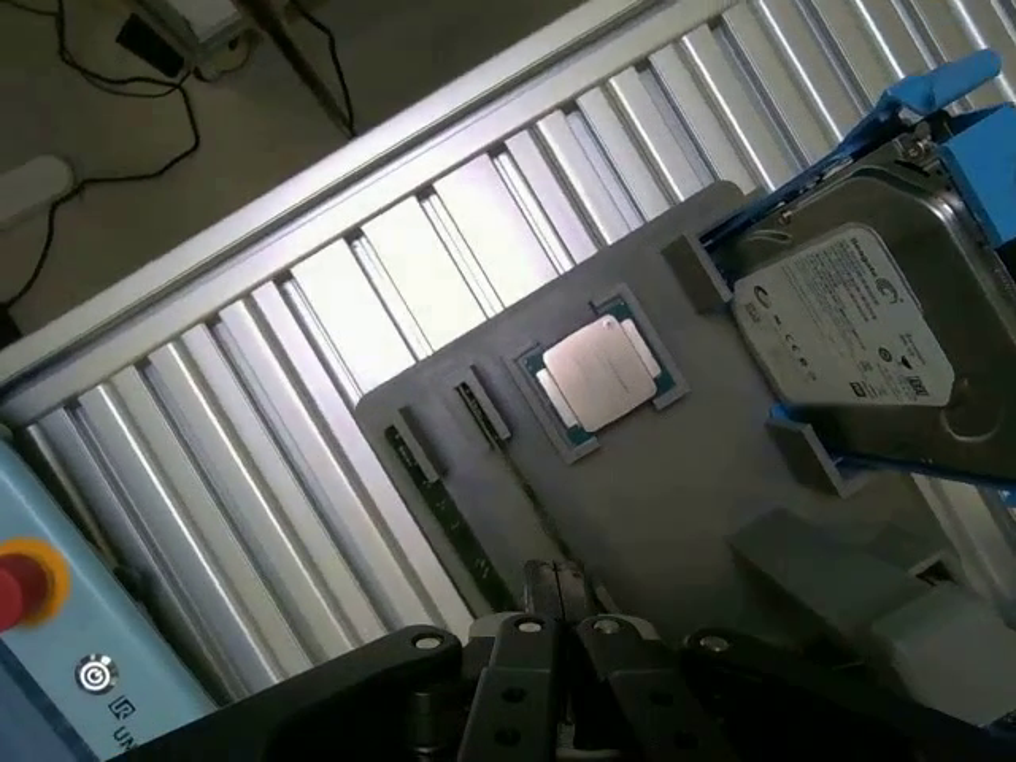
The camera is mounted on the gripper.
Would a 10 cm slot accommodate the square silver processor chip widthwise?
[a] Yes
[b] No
a
